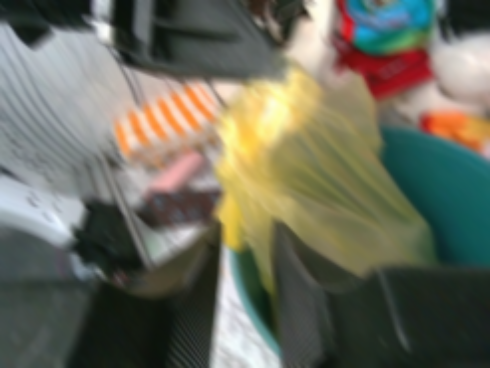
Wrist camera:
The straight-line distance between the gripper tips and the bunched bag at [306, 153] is 2 inches.
